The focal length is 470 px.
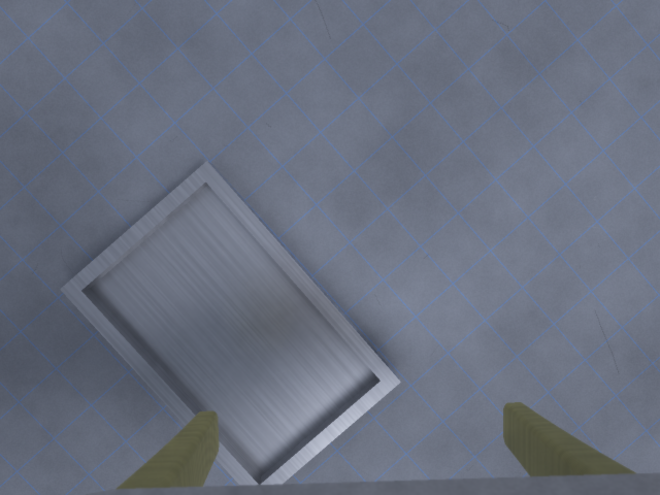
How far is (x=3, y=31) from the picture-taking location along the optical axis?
207 mm

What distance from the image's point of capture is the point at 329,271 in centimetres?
21.6

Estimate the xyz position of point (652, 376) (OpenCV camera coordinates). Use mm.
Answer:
(155, 62, 224)

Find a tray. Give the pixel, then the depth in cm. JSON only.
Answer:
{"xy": [231, 330], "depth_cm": 21.4}

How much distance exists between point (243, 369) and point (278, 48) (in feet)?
0.483

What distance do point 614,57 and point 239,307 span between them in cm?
20.8

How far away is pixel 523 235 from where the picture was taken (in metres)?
0.218

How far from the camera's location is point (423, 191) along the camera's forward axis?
216 mm

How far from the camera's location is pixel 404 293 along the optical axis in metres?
0.218

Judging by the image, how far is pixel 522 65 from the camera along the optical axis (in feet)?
0.703

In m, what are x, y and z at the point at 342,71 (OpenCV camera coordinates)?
(0.006, -0.080, 0.212)

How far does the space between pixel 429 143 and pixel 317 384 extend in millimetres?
123

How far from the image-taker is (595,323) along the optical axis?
22.1cm

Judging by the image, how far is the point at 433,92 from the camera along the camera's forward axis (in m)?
0.214

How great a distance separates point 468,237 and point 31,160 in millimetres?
203
